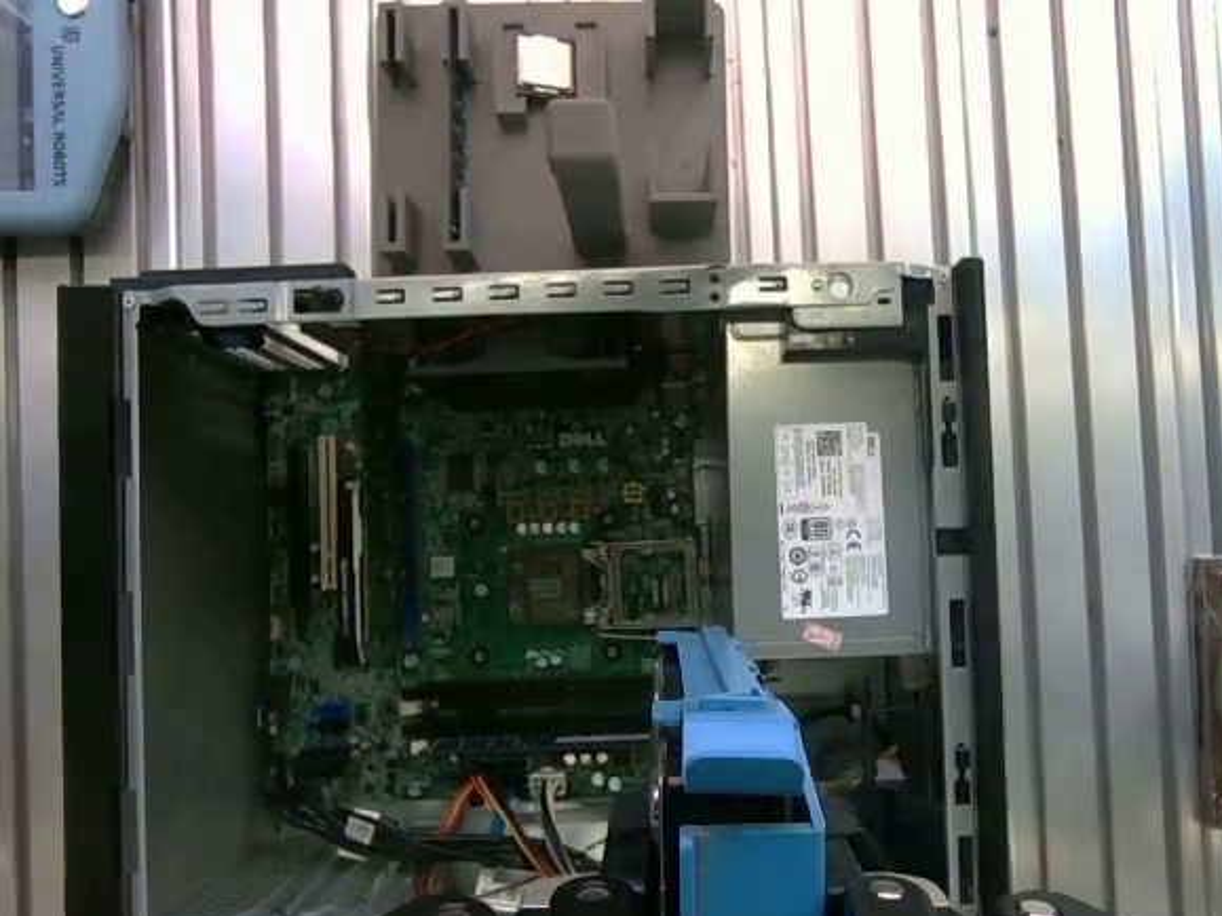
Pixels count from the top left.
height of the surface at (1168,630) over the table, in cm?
Its height is 0.0 cm.
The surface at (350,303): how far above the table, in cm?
It's 17.6 cm up.
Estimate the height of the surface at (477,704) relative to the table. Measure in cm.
Its height is 2.8 cm.
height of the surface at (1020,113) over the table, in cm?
Its height is 0.0 cm.
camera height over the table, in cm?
It's 49.6 cm up.
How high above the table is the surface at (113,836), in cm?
It's 17.5 cm up.
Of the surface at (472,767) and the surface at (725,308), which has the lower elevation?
The surface at (472,767) is lower.
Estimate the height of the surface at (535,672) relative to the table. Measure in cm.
It's 2.2 cm up.
